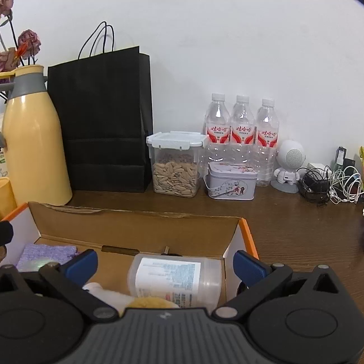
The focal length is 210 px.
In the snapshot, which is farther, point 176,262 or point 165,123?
point 165,123

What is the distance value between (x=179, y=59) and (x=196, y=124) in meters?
0.180

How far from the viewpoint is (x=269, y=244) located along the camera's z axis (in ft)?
1.003

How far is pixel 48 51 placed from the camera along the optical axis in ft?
1.446

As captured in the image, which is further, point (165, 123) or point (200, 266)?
point (165, 123)

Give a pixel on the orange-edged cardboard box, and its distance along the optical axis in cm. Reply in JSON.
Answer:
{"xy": [245, 238], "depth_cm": 21.2}

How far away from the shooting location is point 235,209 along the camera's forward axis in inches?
16.05

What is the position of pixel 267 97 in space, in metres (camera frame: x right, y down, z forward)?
(0.225, -0.225, 0.480)

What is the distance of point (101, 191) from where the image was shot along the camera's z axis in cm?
47.3

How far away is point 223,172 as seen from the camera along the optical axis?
1.416 feet

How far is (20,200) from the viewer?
1.103 ft

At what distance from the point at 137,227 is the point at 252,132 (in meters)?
0.362

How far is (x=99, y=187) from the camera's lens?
473 millimetres

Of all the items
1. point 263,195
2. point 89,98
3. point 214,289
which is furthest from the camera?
point 263,195

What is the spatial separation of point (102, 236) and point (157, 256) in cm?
12.7

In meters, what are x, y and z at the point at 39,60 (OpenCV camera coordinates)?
(-0.426, -0.394, 0.449)

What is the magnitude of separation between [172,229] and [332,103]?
58.3 centimetres

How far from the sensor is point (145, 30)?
0.430m
